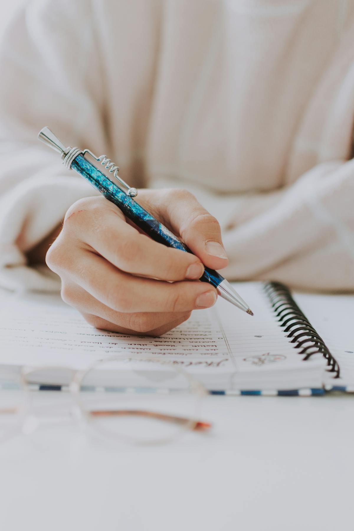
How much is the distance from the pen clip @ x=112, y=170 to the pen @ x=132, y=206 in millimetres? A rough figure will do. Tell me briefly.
24mm
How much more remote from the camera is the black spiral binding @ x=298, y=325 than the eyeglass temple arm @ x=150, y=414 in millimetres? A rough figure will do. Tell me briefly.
Looks like 71mm.
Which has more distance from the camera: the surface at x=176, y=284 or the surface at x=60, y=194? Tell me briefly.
That's the surface at x=60, y=194.
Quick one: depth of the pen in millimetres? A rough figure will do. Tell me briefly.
Close to 283mm.
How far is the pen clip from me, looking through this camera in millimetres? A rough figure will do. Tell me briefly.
292mm.
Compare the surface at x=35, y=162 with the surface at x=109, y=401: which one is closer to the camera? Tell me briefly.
The surface at x=109, y=401 is closest.
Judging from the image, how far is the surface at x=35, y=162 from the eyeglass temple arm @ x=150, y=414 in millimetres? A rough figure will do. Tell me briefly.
Just about 213mm.
